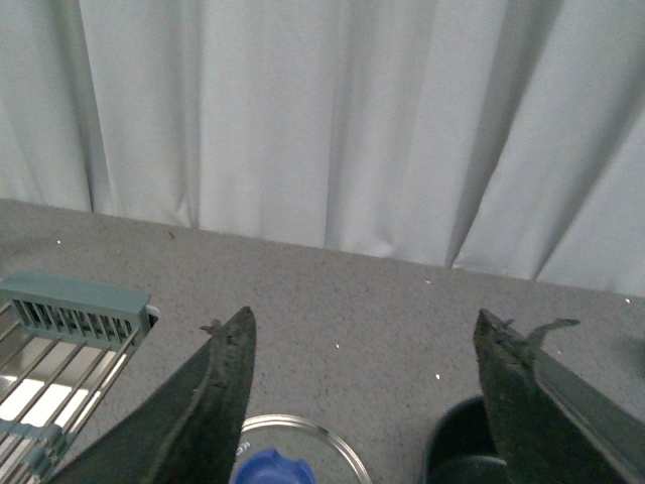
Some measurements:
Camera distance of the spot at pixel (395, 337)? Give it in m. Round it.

I'd estimate 0.48 m.

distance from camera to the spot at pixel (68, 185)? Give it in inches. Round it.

Somewhere near 25 in.

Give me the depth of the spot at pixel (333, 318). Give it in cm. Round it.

50 cm.

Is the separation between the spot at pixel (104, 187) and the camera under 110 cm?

yep

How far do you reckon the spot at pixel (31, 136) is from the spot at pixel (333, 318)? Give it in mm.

~511 mm

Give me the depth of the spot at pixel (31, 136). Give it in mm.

582 mm, roughly.

